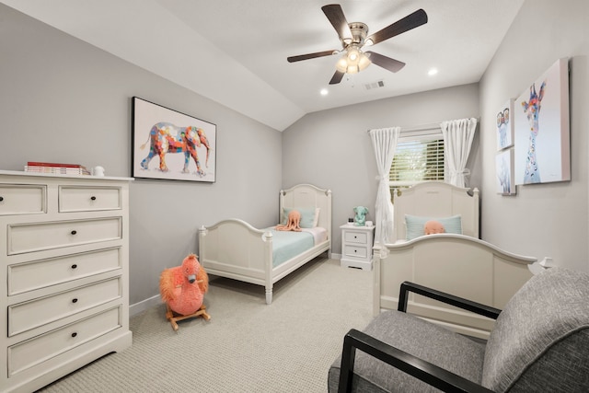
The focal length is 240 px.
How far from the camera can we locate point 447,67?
9.87 feet

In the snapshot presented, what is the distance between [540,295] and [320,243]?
3092mm

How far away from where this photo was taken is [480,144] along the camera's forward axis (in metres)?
3.29

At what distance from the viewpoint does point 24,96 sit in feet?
5.70

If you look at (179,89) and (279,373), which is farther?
(179,89)

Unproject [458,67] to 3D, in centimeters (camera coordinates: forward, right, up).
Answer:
(301, 203, 159)

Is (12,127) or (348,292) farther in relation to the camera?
(348,292)

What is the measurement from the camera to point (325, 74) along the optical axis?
10.4 ft

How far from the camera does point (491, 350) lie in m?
0.97

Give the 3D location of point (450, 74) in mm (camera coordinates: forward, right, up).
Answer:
(3168, 2029, 1592)

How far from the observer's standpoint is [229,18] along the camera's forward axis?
7.15 ft

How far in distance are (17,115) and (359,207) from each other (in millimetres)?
3885

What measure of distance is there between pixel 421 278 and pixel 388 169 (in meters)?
2.38

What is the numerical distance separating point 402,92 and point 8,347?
15.5 feet

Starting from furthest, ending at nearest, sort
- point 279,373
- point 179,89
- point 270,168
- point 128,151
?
point 270,168, point 179,89, point 128,151, point 279,373

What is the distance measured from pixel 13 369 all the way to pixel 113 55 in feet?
7.92

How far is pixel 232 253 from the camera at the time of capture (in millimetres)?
2834

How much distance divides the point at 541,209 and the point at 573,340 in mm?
1404

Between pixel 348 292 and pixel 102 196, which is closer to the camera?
pixel 102 196

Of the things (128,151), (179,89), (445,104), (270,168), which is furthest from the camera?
(270,168)

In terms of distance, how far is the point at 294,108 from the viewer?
4.32 meters

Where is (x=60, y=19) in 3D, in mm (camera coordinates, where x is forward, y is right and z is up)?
(1846, -1775, 1339)

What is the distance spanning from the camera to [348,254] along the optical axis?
155 inches
